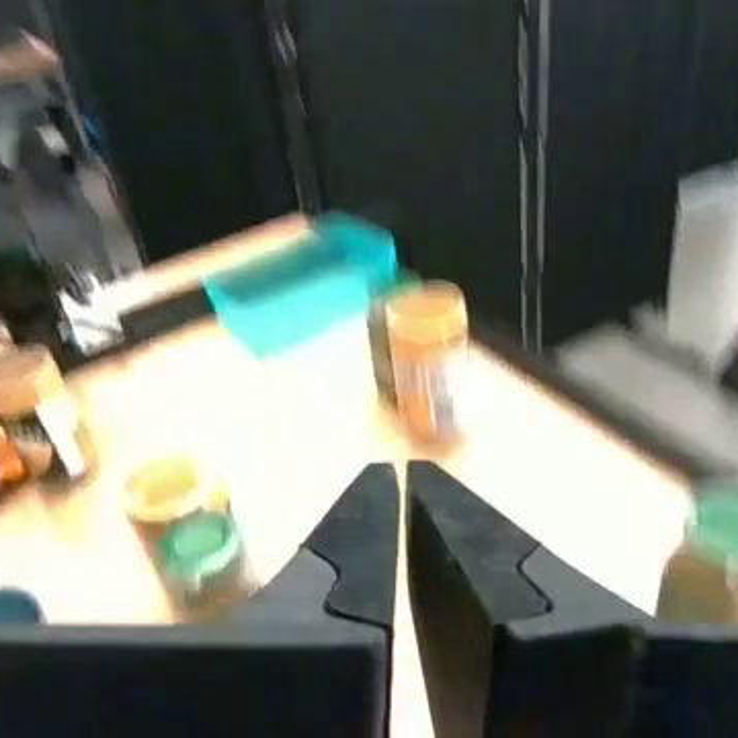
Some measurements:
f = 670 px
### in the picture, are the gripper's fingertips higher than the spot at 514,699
Yes.

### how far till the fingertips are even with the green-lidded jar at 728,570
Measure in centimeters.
14.3cm or so.

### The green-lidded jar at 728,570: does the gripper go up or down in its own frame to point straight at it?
Move the gripper down.

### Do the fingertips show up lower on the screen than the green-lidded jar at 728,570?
No.

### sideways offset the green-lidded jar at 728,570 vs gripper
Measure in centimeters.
Around 16.1cm to the right.

